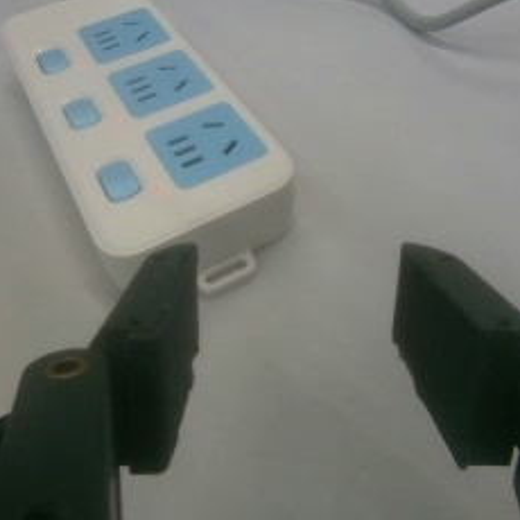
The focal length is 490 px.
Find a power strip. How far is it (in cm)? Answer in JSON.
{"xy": [172, 163], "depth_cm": 16.9}
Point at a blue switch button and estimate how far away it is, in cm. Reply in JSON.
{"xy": [120, 184], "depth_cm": 16.5}
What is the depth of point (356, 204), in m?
0.193
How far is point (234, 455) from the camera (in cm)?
14.1
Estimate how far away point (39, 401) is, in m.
0.063
